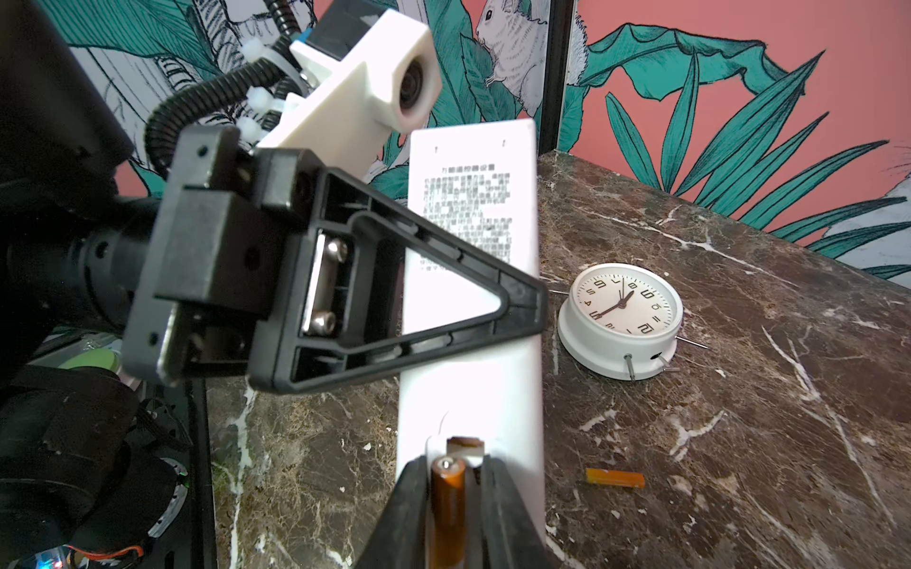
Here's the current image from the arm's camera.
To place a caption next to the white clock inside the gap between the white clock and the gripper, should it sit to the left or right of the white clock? Left
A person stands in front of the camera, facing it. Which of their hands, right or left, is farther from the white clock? Right
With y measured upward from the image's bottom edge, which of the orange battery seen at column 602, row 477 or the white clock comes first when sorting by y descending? The white clock
